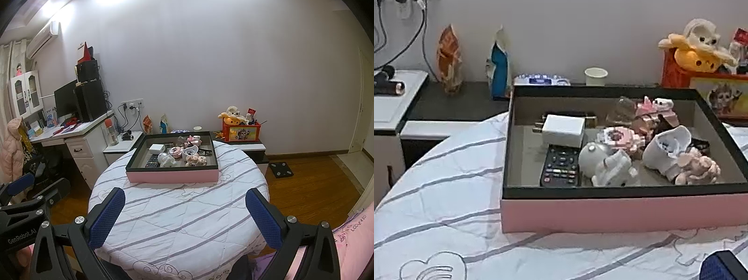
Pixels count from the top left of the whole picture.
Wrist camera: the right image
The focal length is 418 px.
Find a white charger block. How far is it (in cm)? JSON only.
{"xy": [564, 130], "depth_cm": 51.9}
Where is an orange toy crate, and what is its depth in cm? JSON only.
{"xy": [720, 88], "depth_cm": 119.5}
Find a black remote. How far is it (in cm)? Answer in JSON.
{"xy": [559, 166], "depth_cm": 50.1}
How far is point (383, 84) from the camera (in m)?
1.293
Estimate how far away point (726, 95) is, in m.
1.206
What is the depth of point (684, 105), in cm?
59.8
